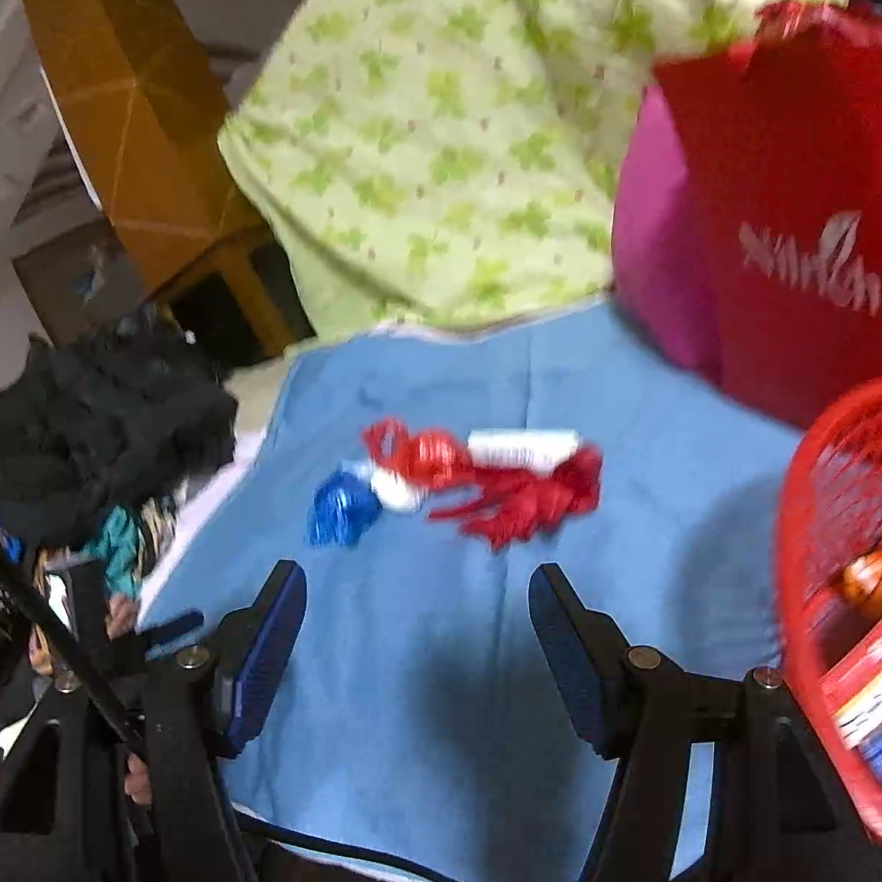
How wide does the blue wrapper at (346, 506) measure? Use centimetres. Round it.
about 7 cm
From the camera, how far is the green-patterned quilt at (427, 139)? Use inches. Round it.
about 35 in
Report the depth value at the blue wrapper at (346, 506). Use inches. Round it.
about 18 in
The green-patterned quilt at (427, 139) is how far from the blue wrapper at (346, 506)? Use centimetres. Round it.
about 90 cm
